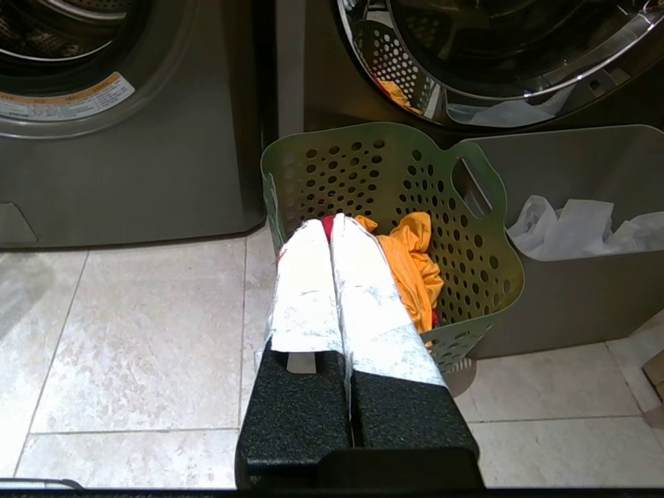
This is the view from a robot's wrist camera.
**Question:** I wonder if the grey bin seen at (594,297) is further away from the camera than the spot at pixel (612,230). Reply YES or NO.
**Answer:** NO

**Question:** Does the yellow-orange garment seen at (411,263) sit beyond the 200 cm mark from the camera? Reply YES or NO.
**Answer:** NO

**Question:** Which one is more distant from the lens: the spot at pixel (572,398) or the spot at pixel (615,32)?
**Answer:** spot at pixel (572,398)

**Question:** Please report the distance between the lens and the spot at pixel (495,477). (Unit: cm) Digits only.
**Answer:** 71.2

